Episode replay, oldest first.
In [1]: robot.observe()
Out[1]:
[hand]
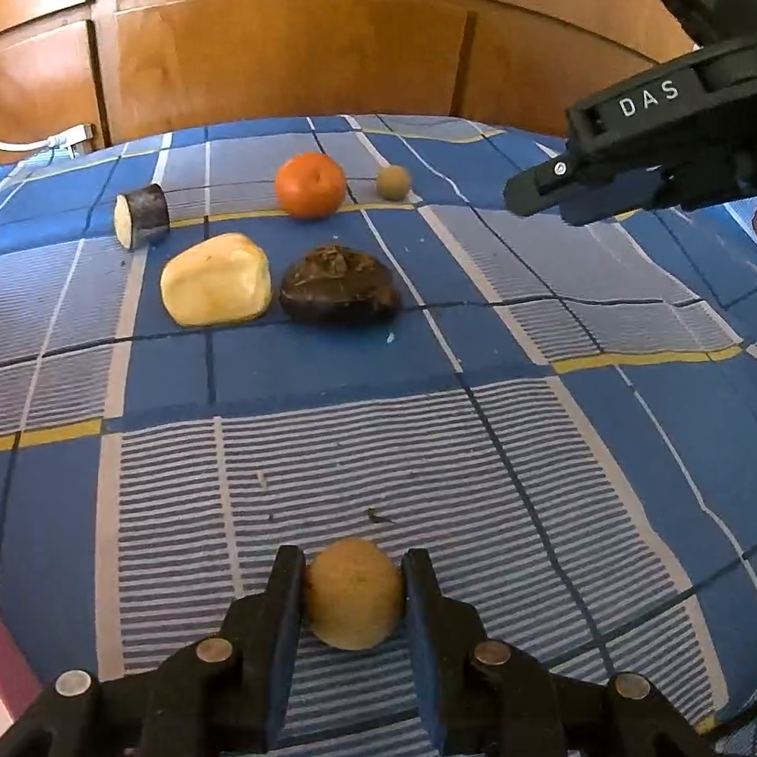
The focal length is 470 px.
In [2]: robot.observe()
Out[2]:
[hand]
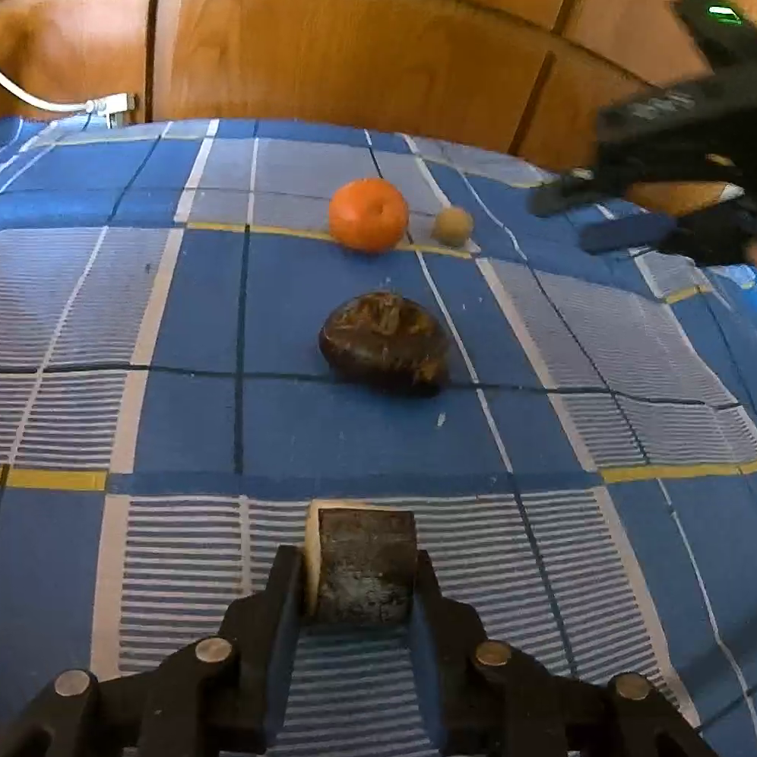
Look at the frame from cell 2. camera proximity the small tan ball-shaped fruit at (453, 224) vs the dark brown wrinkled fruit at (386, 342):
the dark brown wrinkled fruit
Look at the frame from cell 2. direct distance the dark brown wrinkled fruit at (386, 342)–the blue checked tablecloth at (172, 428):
0.079 m
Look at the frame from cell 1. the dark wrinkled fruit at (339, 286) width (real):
0.048 m
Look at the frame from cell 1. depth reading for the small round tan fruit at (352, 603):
0.103 m
